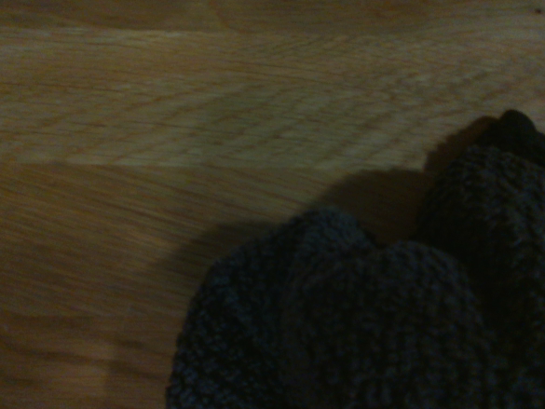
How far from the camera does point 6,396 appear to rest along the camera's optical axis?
18.4 centimetres

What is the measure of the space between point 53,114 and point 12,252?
0.051m

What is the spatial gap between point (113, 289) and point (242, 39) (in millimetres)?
101

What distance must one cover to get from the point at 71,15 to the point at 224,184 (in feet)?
0.287

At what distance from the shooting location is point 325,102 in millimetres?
206

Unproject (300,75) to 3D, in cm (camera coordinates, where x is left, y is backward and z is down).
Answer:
(-1.0, -20.8, -4.7)

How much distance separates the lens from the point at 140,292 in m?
0.191

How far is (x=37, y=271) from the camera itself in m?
0.192

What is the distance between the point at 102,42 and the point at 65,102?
2.6cm

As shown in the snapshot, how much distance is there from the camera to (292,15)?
0.698 feet

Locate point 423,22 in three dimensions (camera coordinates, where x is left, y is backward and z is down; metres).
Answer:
(-0.057, -0.212, -0.068)

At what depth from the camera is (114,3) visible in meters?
0.214

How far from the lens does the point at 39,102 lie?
20.6cm

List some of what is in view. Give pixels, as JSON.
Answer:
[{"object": "knitted cloth", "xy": [388, 323]}]

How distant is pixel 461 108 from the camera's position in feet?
0.674
